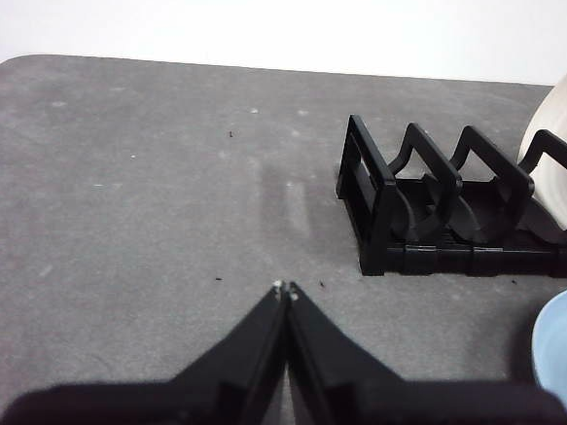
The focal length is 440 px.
Operator: Calculate the distance from the blue plate near [565, 358] to the spot at pixel [272, 380]. Answer in metres. Digits only.
Robot: 0.246
